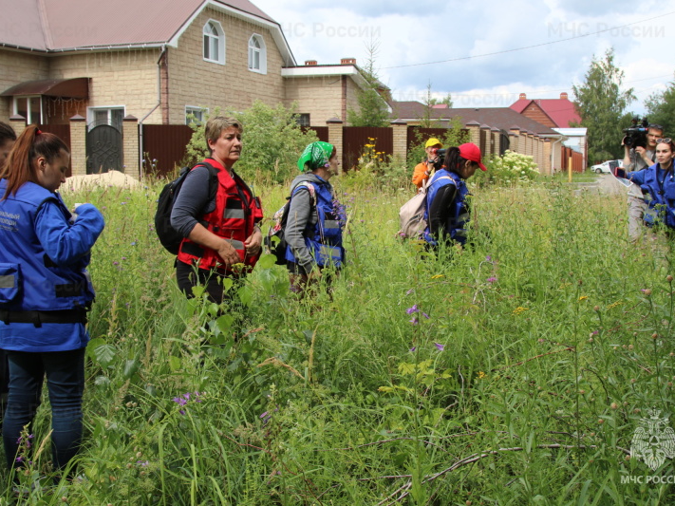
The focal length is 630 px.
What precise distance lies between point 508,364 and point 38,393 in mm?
2327

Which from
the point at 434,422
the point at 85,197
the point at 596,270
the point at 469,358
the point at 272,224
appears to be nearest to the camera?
the point at 434,422

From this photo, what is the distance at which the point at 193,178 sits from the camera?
3.80m

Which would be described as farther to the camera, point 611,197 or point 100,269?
point 611,197

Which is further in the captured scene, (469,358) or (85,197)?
(85,197)

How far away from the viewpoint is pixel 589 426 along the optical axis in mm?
2503

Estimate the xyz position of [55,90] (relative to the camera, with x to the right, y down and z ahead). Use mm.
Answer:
(-9795, -5642, 22111)

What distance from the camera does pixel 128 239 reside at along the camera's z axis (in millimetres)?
5750

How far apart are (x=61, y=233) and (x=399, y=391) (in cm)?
176

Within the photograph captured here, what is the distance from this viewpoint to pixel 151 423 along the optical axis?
3.01 meters

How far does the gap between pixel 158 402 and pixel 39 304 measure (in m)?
0.73

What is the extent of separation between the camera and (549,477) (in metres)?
2.38

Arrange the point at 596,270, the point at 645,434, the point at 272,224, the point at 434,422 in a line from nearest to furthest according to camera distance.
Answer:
the point at 645,434
the point at 434,422
the point at 596,270
the point at 272,224

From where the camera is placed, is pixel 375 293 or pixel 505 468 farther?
pixel 375 293

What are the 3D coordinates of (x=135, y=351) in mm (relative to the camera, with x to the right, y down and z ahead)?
(-1177, 575, 3697)

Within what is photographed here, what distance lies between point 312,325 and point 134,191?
273 inches

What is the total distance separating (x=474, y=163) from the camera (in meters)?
5.20

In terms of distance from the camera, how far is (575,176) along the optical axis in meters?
33.5

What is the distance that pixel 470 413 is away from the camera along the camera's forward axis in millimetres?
3096

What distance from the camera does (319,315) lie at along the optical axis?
12.4 ft

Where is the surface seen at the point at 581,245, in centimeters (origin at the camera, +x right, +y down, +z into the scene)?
(189, -6, 488)

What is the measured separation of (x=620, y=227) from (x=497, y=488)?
14.3ft

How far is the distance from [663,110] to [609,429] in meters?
72.5
